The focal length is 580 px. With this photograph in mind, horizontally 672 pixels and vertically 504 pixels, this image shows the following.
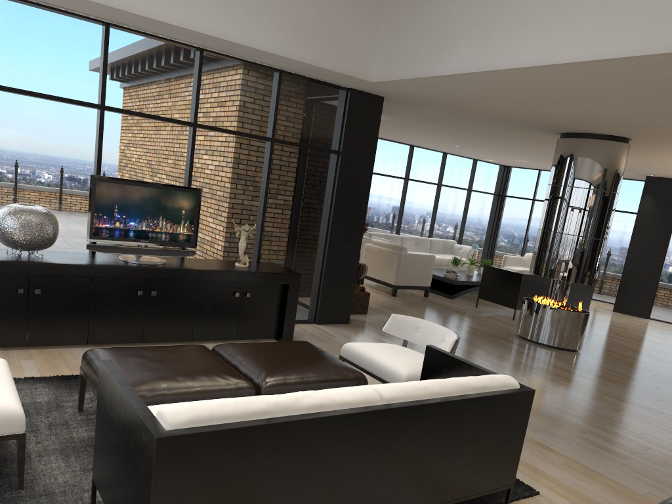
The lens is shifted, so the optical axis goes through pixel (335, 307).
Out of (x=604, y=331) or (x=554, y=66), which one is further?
(x=604, y=331)

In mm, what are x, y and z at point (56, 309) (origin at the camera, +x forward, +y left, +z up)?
(4736, 2283, -16)

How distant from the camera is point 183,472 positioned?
2.02 m

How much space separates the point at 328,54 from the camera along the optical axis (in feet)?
18.3

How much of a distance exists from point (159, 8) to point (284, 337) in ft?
10.3

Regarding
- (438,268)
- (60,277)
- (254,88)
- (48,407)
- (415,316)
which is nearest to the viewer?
(48,407)

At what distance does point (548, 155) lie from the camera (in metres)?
10.3

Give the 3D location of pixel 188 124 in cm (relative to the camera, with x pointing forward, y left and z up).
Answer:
(560, 142, 177)

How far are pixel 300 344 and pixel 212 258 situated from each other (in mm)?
2264

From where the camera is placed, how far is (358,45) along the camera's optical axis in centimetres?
574

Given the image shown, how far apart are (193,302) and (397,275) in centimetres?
489

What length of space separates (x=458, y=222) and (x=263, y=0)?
9234mm

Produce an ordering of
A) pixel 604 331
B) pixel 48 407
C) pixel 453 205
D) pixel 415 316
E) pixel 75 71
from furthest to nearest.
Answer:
pixel 453 205
pixel 604 331
pixel 415 316
pixel 75 71
pixel 48 407

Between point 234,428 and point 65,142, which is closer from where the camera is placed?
point 234,428

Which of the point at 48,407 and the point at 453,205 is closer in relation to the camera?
the point at 48,407

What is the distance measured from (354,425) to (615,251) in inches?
482

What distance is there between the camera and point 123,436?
7.37 feet

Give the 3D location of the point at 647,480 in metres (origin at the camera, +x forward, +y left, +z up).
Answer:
(3.98, -2.14, -1.19)

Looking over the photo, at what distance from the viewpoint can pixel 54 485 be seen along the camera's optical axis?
286cm

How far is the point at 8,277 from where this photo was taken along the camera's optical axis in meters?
4.48

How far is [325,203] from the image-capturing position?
266 inches

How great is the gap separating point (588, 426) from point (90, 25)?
545cm

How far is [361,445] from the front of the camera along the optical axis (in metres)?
2.47
